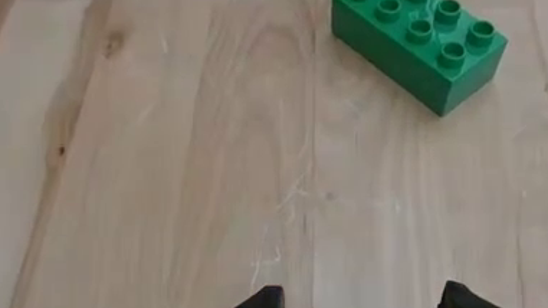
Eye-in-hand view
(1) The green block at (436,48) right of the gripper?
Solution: yes
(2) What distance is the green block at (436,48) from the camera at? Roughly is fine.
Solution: 17 centimetres
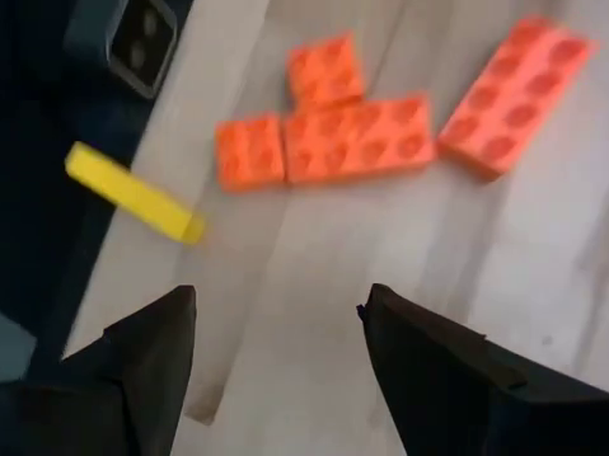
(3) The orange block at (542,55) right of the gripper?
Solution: yes
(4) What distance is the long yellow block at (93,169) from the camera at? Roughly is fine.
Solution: 22 centimetres
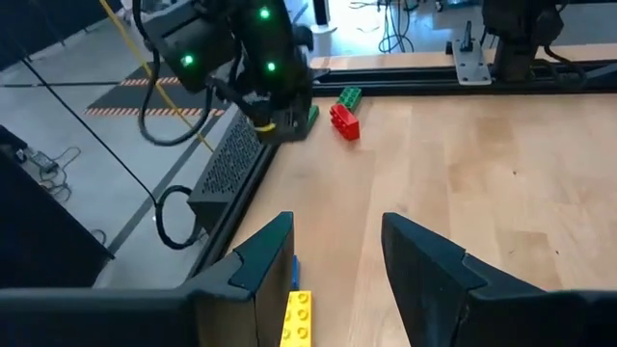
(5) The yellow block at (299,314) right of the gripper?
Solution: no
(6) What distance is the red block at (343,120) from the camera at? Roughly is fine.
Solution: 48 centimetres
